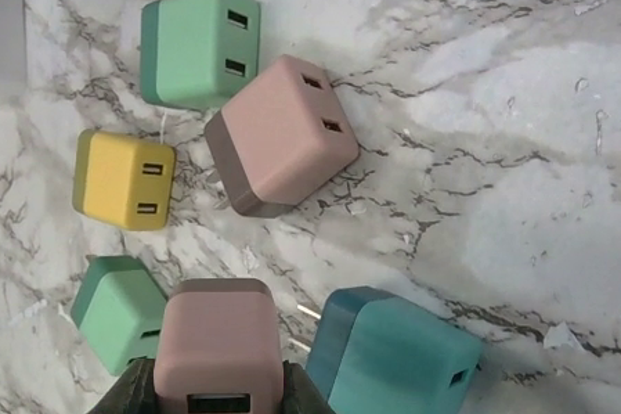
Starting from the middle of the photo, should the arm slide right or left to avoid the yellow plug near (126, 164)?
right
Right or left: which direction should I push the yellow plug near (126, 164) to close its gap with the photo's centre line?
right
